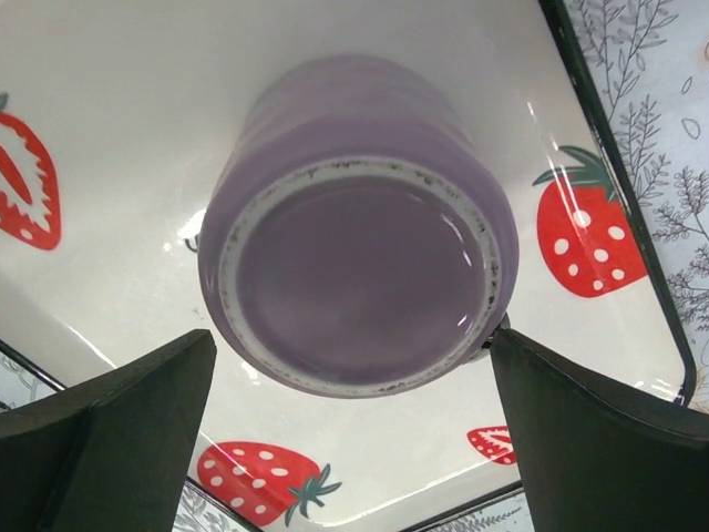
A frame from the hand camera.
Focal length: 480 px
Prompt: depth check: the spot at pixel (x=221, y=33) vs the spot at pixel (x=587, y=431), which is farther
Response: The spot at pixel (x=221, y=33).

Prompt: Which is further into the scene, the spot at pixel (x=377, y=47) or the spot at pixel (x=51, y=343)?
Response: The spot at pixel (x=51, y=343).

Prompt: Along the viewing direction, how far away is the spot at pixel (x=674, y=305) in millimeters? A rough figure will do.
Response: 217 millimeters.

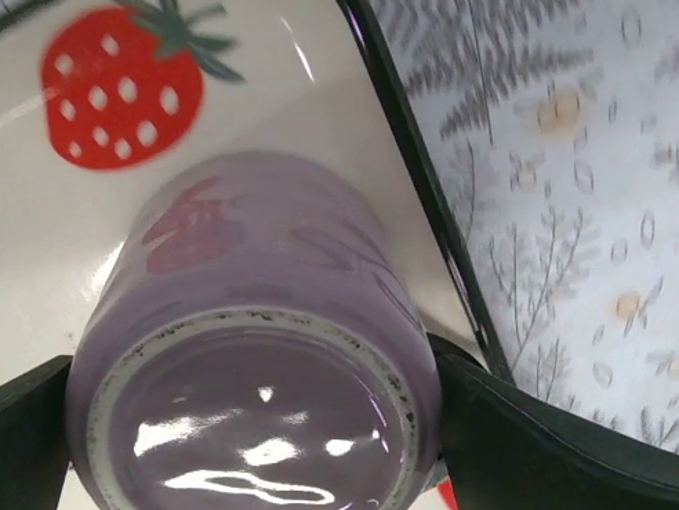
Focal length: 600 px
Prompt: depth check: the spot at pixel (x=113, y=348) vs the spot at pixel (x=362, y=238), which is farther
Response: The spot at pixel (x=362, y=238).

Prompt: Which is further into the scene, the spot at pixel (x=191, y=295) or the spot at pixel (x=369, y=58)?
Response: The spot at pixel (x=369, y=58).

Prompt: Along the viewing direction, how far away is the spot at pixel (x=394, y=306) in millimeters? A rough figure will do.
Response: 124 millimeters.

